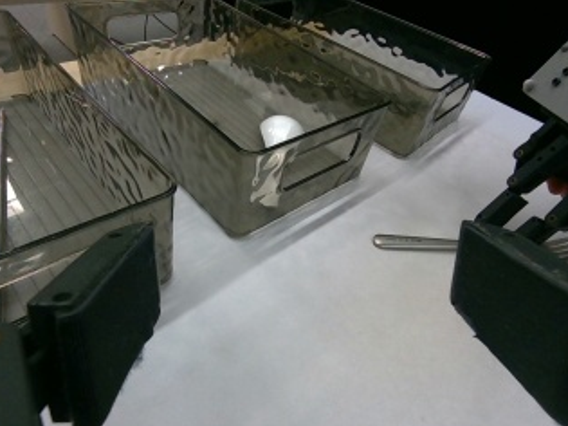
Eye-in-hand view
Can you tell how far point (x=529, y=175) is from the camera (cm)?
29.5 centimetres
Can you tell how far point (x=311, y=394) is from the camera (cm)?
21.1 centimetres
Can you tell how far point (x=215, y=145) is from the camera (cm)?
24.5 centimetres
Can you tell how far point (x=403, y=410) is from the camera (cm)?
21.3 centimetres
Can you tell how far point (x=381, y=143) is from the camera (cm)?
40.4 centimetres
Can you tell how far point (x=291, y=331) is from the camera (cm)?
23.6 centimetres
